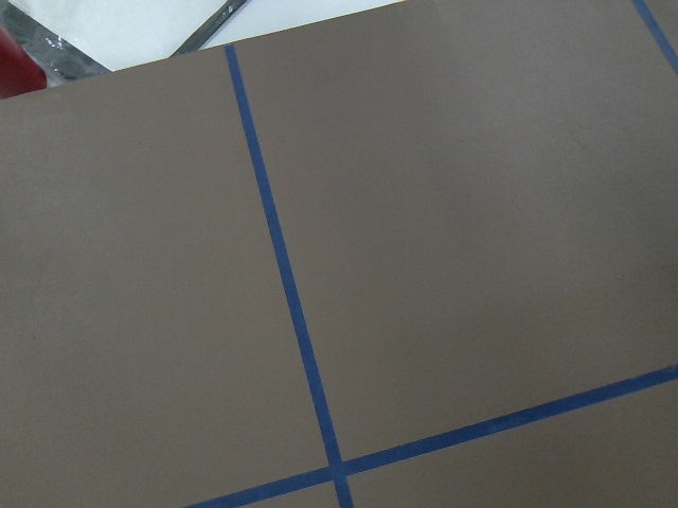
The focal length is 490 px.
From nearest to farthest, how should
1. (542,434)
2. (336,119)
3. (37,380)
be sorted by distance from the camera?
(542,434)
(37,380)
(336,119)

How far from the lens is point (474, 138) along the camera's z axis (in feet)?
1.440

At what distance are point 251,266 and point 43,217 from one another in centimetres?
19.0

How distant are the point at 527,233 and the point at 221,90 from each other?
30.4cm

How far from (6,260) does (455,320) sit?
377 millimetres

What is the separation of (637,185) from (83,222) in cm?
47.7

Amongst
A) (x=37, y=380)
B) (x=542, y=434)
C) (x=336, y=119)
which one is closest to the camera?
(x=542, y=434)

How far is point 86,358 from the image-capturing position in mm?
389

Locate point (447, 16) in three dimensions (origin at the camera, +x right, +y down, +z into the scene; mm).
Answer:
(106, -235, 481)

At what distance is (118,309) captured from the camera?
0.400 metres

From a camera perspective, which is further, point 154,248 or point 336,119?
point 336,119

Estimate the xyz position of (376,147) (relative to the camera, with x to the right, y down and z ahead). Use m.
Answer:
(0.033, -0.097, 0.439)

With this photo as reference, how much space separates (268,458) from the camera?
0.363 m

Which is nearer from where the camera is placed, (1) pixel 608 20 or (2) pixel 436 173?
(2) pixel 436 173

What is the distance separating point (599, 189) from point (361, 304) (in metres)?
0.226

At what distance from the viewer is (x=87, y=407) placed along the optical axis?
37.8 centimetres

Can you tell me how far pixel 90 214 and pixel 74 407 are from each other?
0.161 m

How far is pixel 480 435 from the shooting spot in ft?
1.190

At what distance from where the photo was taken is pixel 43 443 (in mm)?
371

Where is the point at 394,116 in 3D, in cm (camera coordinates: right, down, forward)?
(5.0, -12.7, 44.8)

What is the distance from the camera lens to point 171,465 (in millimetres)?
363

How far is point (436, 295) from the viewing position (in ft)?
1.299
